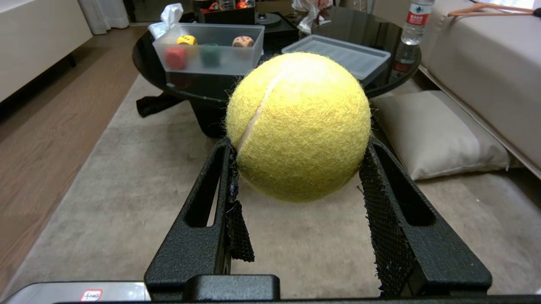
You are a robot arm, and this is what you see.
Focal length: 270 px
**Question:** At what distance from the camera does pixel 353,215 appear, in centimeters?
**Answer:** 86.2

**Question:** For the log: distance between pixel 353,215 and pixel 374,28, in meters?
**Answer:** 0.673

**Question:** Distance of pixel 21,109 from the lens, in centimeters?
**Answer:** 137.5

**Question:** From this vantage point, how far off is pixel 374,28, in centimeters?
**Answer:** 100.6

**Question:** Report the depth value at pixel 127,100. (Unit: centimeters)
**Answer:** 142.7

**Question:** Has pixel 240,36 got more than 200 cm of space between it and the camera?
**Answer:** No

